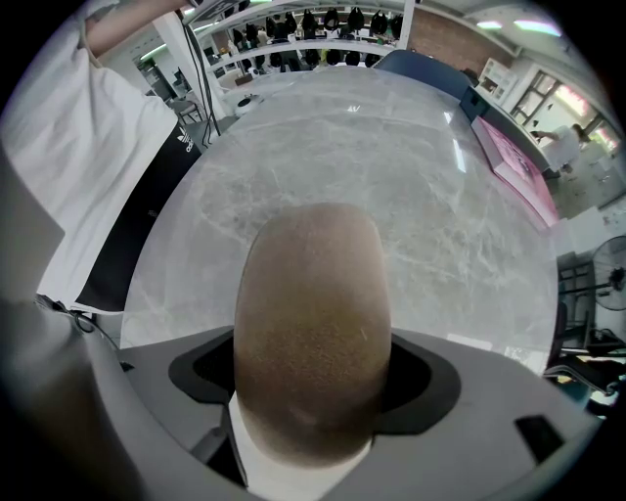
Between the point at <273, 211> and the point at <215, 175>, the one lying at greater depth is the point at <215, 175>.
The point at <276, 184> is at a depth of 13.6 centimetres.
In camera coordinates, the point at <410, 146> has a depth of 14.0 centimetres.
The actual distance between the point at <273, 211> and the point at <240, 170> is close to 7.5 centimetres.
The point at <221, 220> sits 13.2 centimetres from the camera.
